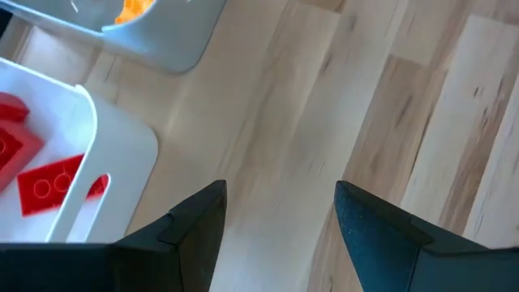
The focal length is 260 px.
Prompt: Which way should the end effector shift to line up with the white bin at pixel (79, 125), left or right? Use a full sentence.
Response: The white bin at pixel (79, 125) is positioned to the gripper's left.

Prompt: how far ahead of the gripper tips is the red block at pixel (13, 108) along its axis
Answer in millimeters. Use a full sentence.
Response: Projected onto the approach axis, the distance from the fingertips to the red block at pixel (13, 108) comes to 101 millimeters.

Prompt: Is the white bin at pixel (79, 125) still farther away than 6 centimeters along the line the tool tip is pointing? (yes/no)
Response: yes

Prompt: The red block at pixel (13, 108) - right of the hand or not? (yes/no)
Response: no

